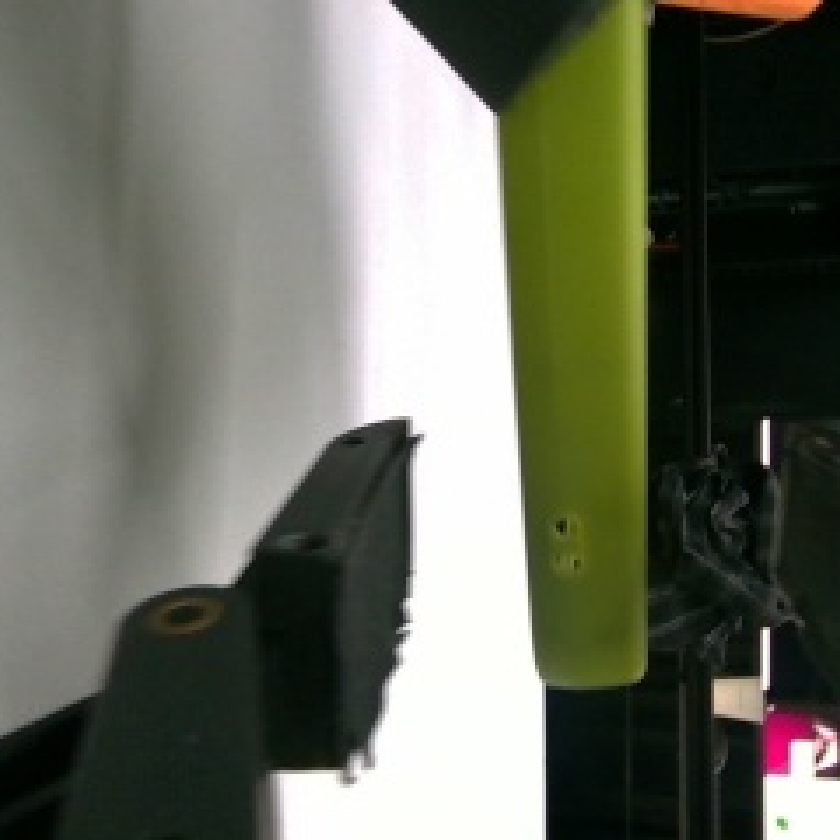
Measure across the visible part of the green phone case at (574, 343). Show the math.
Physical size ≈ 1.3 cm
Opposite edges: (516, 343), (642, 343)
Apparent size = 642 - 516 = 126 px
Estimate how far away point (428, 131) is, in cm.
27.0
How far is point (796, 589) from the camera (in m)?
0.10
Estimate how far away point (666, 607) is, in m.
1.17
